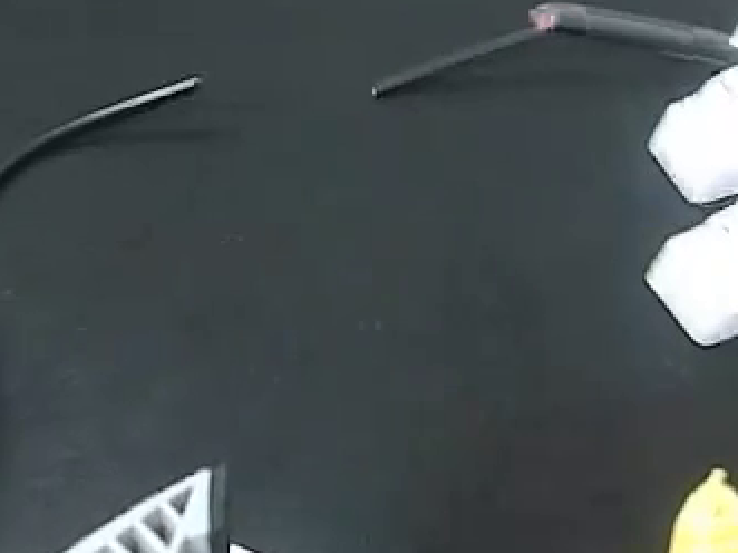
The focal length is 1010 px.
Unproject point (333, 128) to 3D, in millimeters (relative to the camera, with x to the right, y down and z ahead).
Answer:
(-12, -48, 329)

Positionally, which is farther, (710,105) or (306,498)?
(710,105)

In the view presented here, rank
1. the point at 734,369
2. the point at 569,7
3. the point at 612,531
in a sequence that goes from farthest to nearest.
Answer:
the point at 569,7 > the point at 734,369 > the point at 612,531

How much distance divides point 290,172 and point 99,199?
0.06 metres

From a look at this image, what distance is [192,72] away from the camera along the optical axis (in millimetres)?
334

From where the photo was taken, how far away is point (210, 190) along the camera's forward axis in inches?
12.13

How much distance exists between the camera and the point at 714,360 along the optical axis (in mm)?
301

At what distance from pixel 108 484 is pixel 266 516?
0.135 ft

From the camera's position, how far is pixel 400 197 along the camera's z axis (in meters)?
0.32

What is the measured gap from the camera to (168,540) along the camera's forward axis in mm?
113

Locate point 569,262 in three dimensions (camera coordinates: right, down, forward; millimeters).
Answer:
(60, -4, 313)

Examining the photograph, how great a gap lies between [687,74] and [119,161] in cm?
19.7

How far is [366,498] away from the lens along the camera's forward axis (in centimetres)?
26.1

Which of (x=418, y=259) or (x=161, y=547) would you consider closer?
(x=161, y=547)

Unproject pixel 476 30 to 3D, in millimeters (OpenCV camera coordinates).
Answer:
(37, -86, 363)

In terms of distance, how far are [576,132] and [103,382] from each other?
0.17 m

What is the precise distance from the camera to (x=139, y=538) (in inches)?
4.29

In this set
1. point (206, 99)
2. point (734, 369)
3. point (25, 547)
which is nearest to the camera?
point (25, 547)

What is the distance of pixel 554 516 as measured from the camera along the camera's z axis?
26.6cm

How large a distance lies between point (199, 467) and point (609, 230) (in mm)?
148

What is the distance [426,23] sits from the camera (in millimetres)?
362

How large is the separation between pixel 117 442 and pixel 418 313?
93 millimetres

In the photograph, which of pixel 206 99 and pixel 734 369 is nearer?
pixel 734 369
